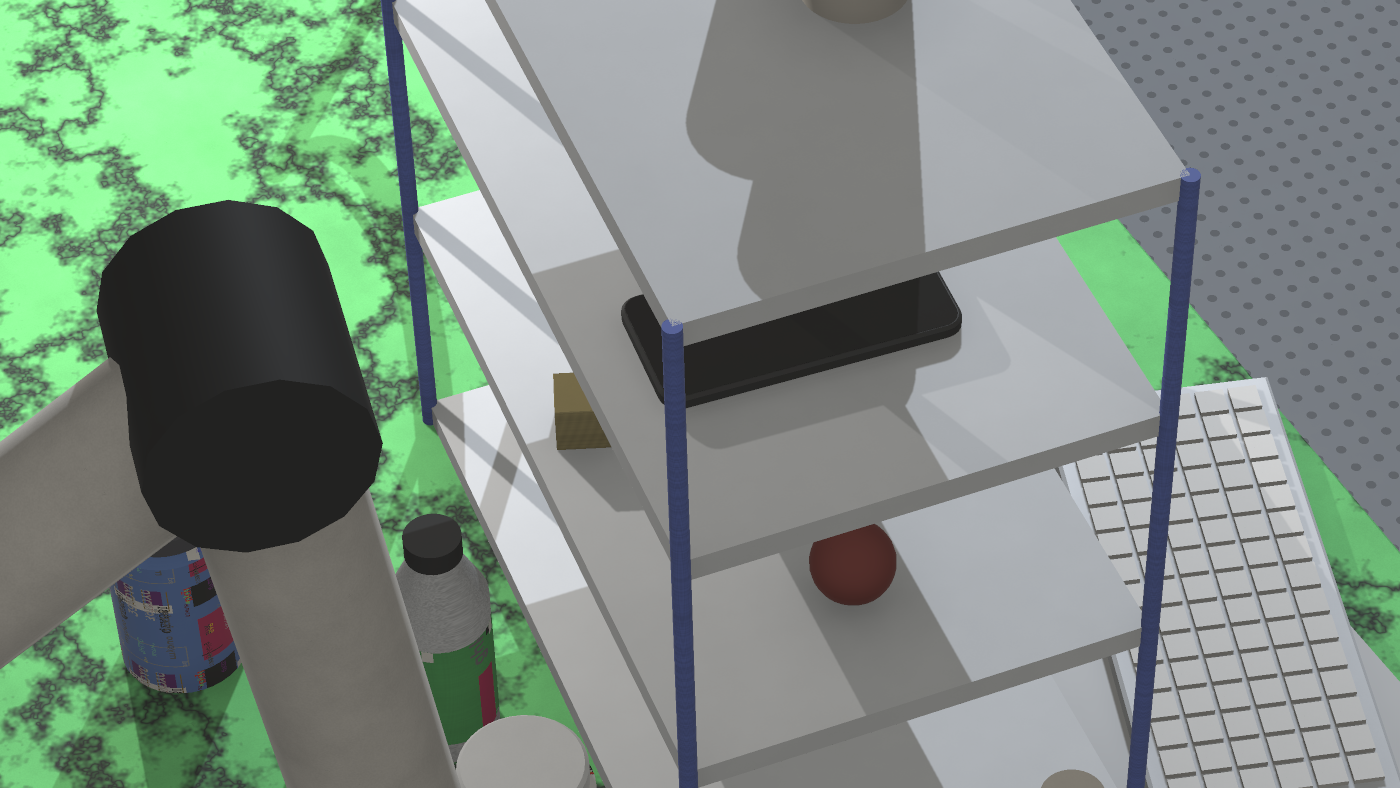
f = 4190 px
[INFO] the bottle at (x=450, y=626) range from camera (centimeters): 212
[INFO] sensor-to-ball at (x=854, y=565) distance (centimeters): 202
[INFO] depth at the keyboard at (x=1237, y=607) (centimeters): 224
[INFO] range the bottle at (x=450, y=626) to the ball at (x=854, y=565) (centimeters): 23
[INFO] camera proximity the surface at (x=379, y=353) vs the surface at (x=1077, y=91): surface at (x=1077, y=91)
